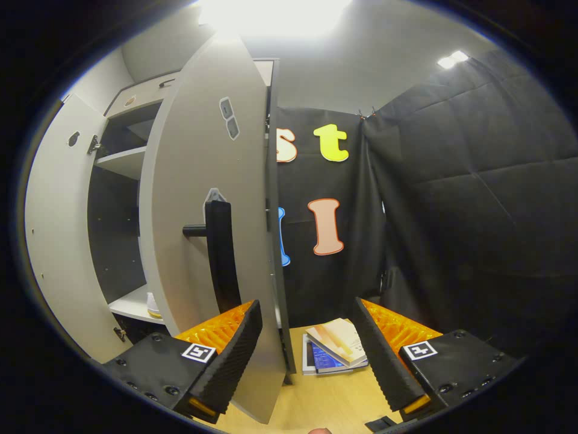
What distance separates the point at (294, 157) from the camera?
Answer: about 94.5 centimetres
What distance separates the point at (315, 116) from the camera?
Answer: about 102.3 centimetres
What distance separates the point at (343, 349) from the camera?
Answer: about 46.7 centimetres
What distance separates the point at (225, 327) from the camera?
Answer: about 9.9 centimetres
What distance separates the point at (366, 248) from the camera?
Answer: about 96.6 centimetres
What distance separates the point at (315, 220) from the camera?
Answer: about 94.7 centimetres
